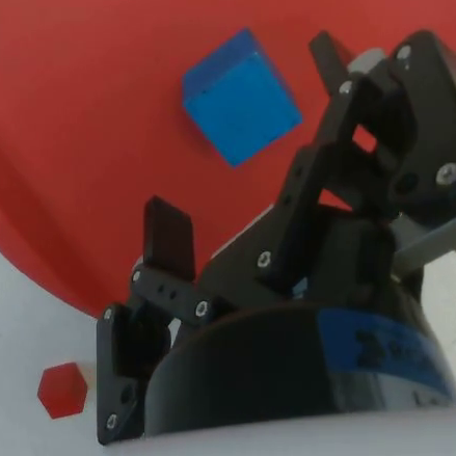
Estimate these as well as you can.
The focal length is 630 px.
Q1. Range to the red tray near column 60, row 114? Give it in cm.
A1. approx. 40.8 cm

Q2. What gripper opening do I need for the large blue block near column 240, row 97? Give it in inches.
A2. approx. 2.1 in

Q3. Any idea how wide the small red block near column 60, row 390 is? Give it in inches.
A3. approx. 1.7 in

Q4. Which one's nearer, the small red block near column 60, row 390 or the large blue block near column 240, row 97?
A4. the large blue block

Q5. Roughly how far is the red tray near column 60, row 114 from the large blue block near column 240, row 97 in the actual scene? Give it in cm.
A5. approx. 12.3 cm

